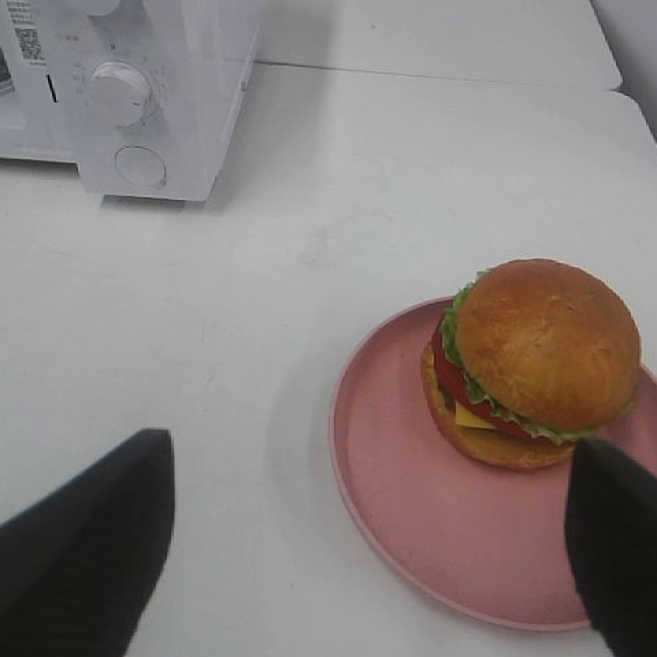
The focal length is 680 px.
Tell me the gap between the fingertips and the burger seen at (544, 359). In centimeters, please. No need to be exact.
22
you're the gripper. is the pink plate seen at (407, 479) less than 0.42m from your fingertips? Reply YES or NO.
YES
